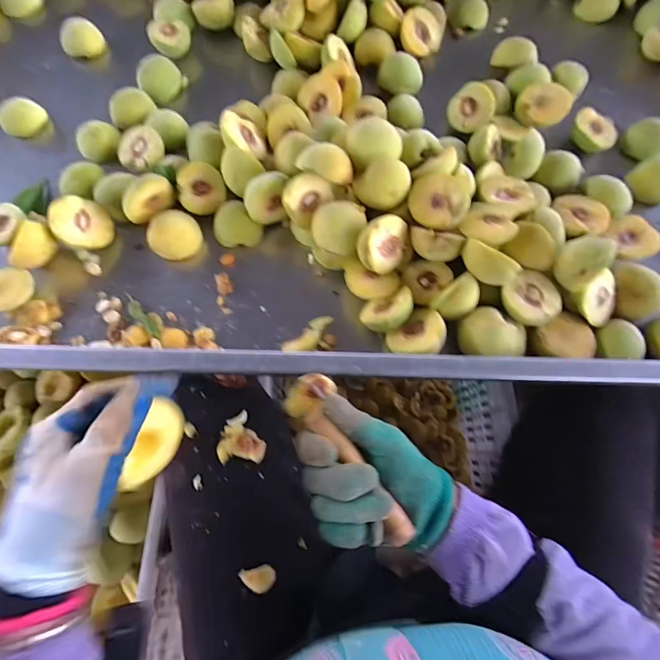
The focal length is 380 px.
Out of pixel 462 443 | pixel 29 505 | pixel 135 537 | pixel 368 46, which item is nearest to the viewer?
pixel 29 505

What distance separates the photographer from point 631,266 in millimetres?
425

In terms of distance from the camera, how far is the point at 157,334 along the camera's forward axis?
40.4cm

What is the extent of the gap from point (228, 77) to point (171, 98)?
0.106m

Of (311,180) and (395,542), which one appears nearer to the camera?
(395,542)

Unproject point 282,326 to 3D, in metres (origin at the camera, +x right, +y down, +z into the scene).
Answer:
(-0.053, -0.004, 0.421)

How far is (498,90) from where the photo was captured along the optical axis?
0.489 m

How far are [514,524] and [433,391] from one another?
39.9 centimetres

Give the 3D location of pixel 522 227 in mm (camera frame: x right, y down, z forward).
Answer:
(205, -109, 404)

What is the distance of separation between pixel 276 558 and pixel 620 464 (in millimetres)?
361

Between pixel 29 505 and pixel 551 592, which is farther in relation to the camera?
pixel 551 592

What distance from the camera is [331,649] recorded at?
9.66 inches

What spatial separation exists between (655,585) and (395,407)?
0.480 meters

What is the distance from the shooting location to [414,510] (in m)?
0.285

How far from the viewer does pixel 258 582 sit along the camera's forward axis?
0.342 metres

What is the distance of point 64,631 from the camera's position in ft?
0.752

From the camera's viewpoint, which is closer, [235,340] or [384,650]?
[384,650]

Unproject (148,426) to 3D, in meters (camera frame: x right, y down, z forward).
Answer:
(-0.133, 0.071, 0.277)

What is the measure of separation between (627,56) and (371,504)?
0.729 meters

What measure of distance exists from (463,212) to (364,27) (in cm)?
34.2

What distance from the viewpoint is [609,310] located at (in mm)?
411

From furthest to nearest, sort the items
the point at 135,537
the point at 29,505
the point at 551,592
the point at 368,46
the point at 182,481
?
the point at 368,46
the point at 135,537
the point at 182,481
the point at 551,592
the point at 29,505

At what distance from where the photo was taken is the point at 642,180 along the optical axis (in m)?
0.474
